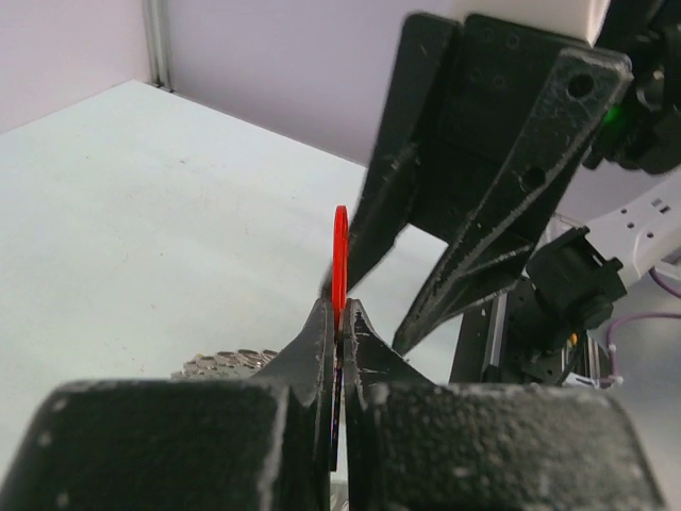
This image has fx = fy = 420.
**Report the depth value at the spot at pixel (53, 313).**
16.6 inches.

**Has the spot at pixel (445, 367) got more than 13 inches of space between it and the camera? (Y/N)**
Y.

**From where this photo was taken, how far away is the spot at pixel (437, 341)?**
19.5 inches.

**For this photo, is the spot at pixel (605, 137) or the spot at pixel (184, 267) closer to the camera?**
The spot at pixel (605, 137).

